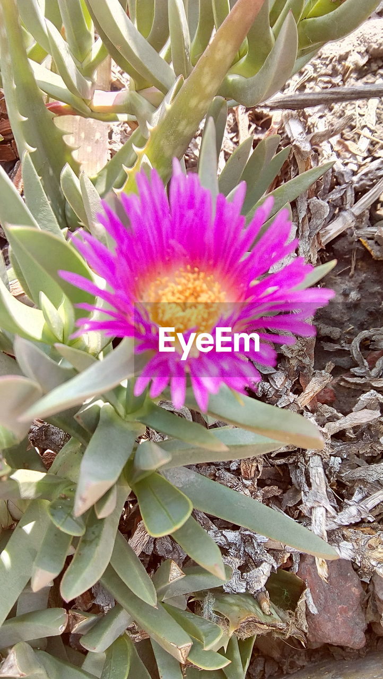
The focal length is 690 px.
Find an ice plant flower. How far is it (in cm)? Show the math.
Location: (195, 283)
Endpoints: (80, 232), (313, 334)
Size in pixels = √((313 - 80)² + (334 - 232)²) = 254 px
True size ≈ 7.2 cm
Depth = focal length × true size / size in pixels = 690 × 7.2 / 254 = 19.6 cm
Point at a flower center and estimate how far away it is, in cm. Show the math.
Location: (185, 300)
Endpoints: (145, 301), (227, 298)
Size in pixels = √((227 - 145)² + (301 - 298)²) = 82 px
True size ≈ 2.4 cm
Depth = focal length × true size / size in pixels = 690 × 2.4 / 82 = 20.2 cm
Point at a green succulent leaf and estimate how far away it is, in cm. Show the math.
Location: (246, 512)
Endpoints: (164, 472), (337, 557)
Size in pixels = √((337 - 164)² + (557 - 472)²) = 193 px
True size ≈ 6.7 cm
Depth = focal length × true size / size in pixels = 690 × 6.7 / 193 = 24.0 cm
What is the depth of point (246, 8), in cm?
22.0
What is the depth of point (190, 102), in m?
0.241
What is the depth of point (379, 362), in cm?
35.5
